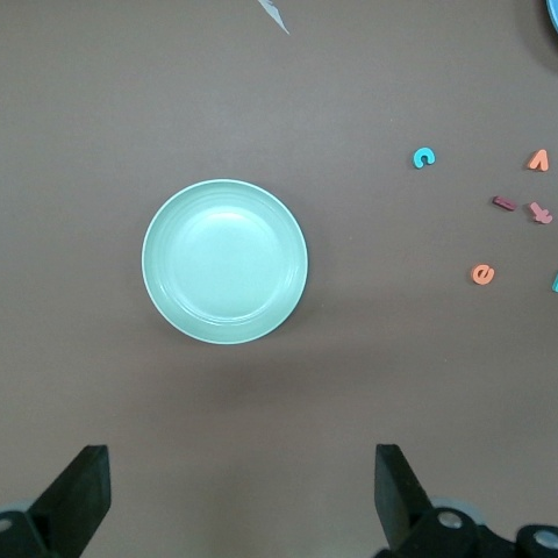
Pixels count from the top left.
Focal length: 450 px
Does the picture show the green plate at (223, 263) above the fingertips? yes
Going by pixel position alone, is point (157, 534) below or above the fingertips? below
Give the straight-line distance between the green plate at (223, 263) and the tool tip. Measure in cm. 40.4
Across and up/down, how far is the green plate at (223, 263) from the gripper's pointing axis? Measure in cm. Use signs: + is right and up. -5.0, 5.3
